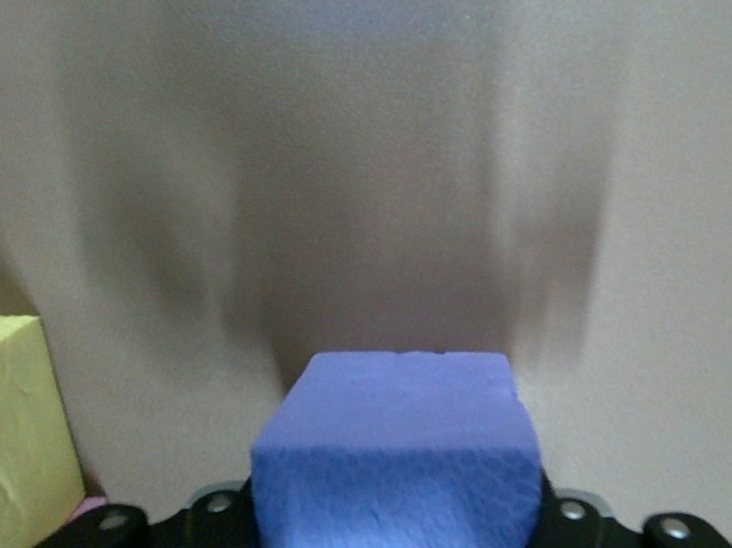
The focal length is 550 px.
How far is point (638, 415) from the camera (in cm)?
17.5
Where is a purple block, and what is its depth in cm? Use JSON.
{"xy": [397, 466], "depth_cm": 11.1}
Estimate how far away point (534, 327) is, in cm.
16.4
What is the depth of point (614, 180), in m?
0.152
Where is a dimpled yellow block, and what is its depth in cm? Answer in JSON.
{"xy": [35, 482], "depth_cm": 15.3}
